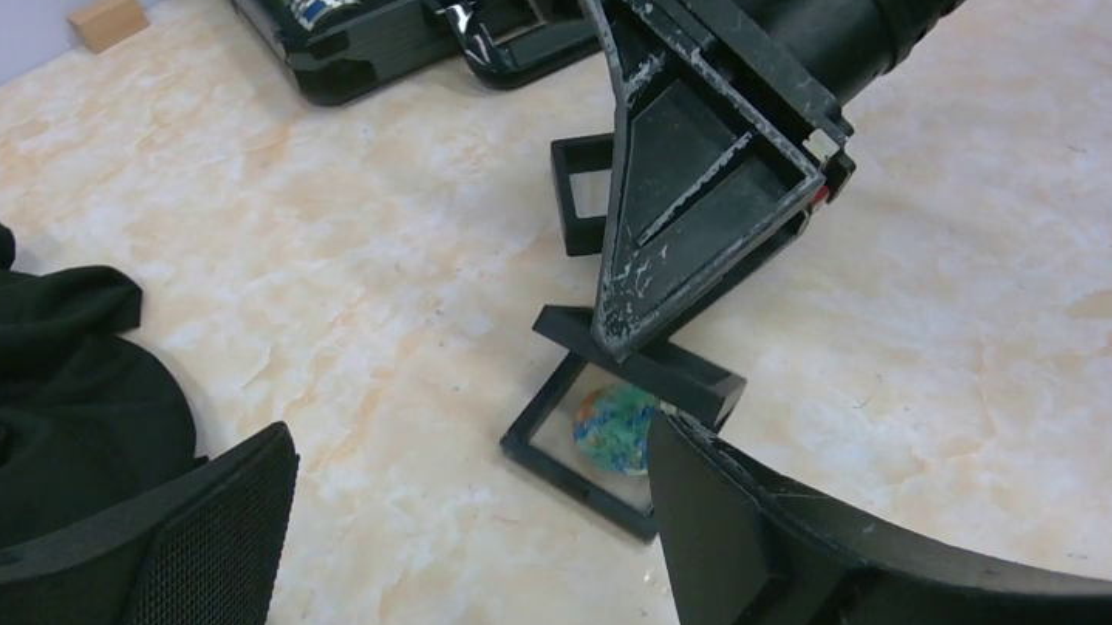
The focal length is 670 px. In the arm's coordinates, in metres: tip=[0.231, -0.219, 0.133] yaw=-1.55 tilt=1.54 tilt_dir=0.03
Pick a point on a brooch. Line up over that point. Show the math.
Brooch: at (610, 424)
Where the gripper would land: (526, 602)
Offset right in the image ≈ 0.036 m
Offset up in the image ≈ 0.061 m
Image right, in the arm's axes = (cos(yaw), sin(yaw)) = (cos(-1.55), sin(-1.55)) = (0.021, -1.000)
Image up, in the arm's axes = (-sin(yaw), cos(yaw)) = (1.000, 0.021)
Move = offset right × image right + offset up × image up = 0.036 × (0.021, -1.000) + 0.061 × (1.000, 0.021) = (0.062, -0.035) m
Target = tip + move = (0.231, -0.219) + (0.062, -0.035) = (0.293, -0.254) m
Distance to move = √(0.062² + (-0.035)²) = 0.071 m
Lined up before moving (within 0.02 m)? 0.071 ≥ 0.02, so no
